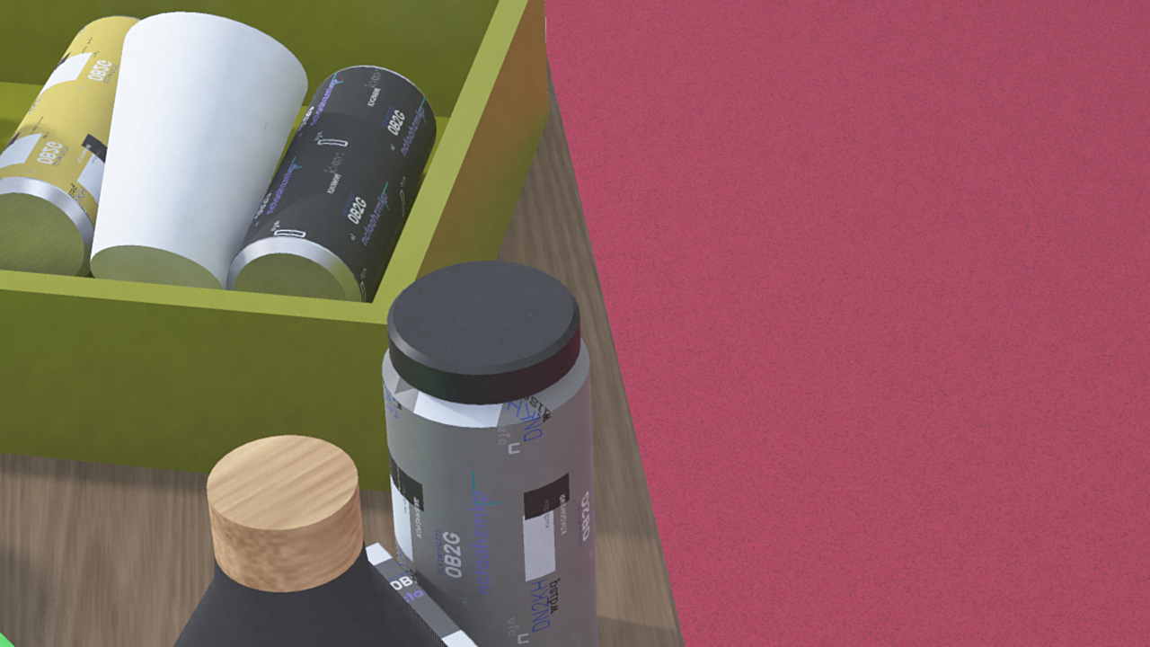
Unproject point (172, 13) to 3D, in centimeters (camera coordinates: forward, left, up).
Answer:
(116.3, 15.4, 11.9)

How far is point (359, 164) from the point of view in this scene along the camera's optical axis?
46.24 inches

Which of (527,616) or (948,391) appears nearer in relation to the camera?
(527,616)

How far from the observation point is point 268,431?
108.8 centimetres

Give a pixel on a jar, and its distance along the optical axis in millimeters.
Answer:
(494, 452), 924 millimeters

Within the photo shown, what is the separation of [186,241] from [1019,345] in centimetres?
131.9

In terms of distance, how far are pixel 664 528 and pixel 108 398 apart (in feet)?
3.677

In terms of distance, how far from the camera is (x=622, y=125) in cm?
262.9

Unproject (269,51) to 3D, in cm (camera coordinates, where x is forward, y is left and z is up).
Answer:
(116.5, 11.7, 10.5)

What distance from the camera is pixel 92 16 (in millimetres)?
1300

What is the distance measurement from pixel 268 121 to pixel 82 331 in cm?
13.0

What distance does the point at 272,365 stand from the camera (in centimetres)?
107.0

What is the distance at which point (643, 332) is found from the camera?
2.379m

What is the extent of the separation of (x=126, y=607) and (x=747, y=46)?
175.0 cm

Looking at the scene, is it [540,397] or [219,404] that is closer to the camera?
[540,397]

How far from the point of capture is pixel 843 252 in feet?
8.077

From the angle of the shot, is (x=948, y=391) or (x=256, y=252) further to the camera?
(x=948, y=391)

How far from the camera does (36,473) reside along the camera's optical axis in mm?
1108
